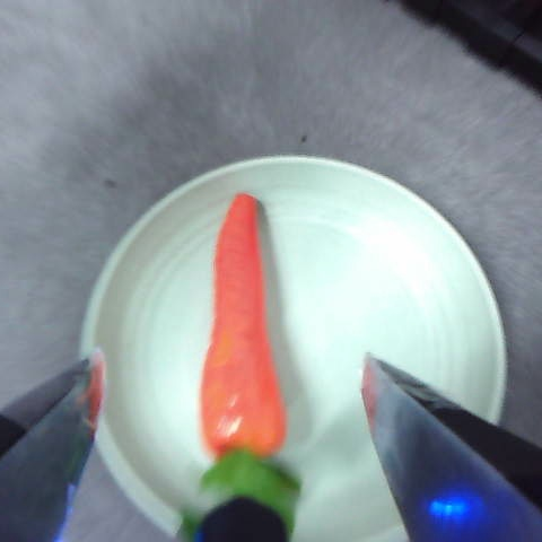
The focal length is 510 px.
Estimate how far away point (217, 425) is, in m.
0.223
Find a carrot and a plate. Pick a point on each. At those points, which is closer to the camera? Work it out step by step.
Carrot: at (242, 405), depth ≈ 22.4 cm
Plate: at (369, 273), depth ≈ 27.0 cm
Depths: 22.4 < 27.0
Closer to the camera: carrot
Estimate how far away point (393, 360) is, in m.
0.256
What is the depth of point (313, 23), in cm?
32.7
